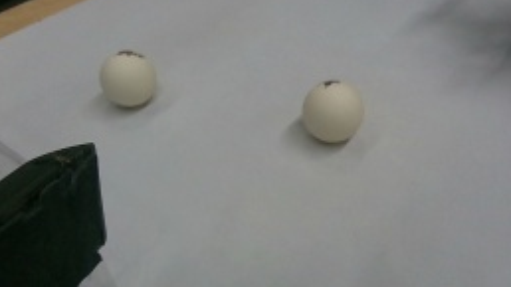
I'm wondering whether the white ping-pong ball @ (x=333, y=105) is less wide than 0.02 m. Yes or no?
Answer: No.
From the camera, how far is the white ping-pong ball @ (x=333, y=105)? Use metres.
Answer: 0.264 m.
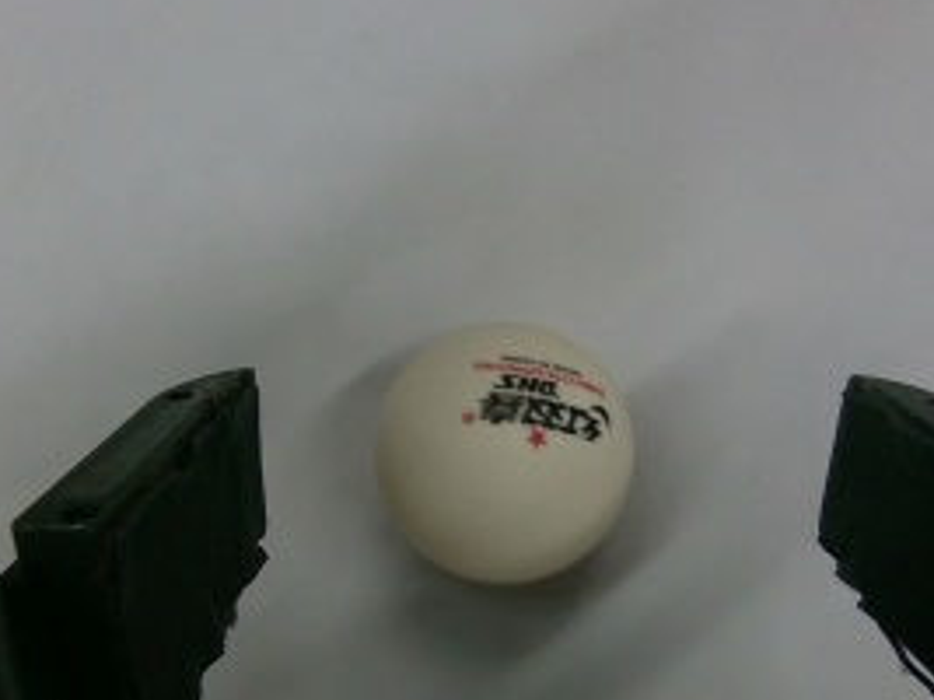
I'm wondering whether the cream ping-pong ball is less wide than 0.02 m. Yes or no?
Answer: No.
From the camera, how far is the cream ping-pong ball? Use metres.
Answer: 0.098 m.
